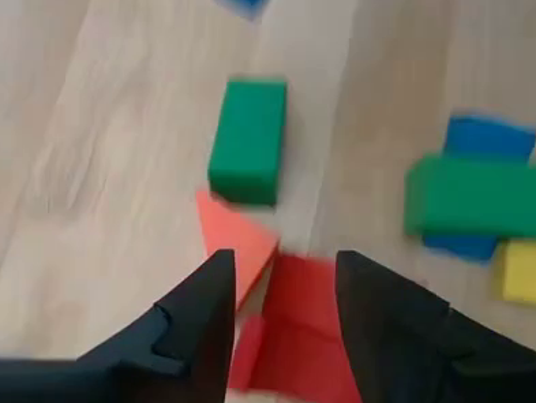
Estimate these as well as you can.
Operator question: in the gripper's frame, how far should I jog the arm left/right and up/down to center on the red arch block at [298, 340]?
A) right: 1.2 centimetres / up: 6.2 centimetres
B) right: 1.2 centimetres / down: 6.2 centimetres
B) right: 1.2 centimetres / down: 6.2 centimetres

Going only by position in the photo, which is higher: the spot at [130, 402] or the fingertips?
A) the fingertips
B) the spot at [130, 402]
A) the fingertips

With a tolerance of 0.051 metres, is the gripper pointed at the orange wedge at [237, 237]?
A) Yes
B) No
A) Yes

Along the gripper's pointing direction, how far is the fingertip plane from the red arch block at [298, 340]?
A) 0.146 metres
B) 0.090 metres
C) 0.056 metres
C) 0.056 metres

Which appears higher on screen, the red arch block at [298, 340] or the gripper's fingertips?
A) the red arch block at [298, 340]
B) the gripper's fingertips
B) the gripper's fingertips

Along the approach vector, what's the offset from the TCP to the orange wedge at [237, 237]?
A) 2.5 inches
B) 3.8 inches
A) 2.5 inches

